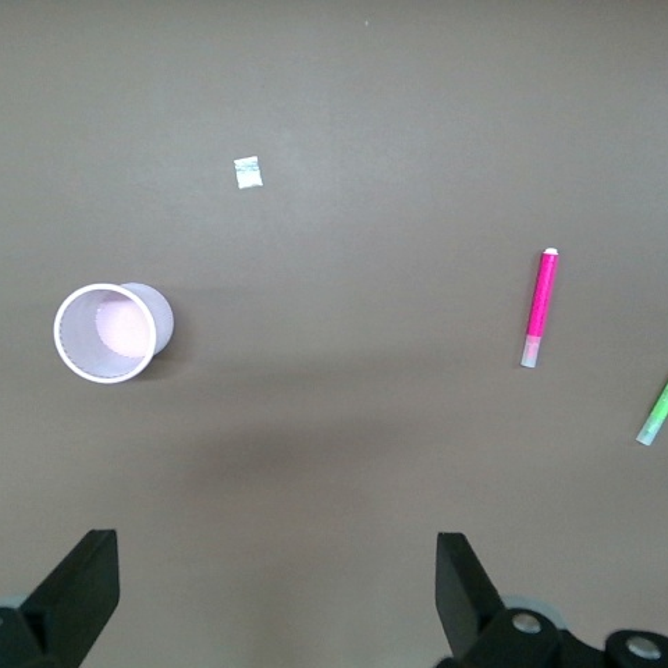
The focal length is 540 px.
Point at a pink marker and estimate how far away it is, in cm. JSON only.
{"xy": [549, 258], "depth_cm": 57.7}
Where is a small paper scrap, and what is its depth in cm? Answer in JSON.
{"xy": [248, 174], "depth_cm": 55.3}
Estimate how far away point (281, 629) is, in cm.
64.3
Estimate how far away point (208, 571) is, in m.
0.625
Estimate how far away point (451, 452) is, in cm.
61.6
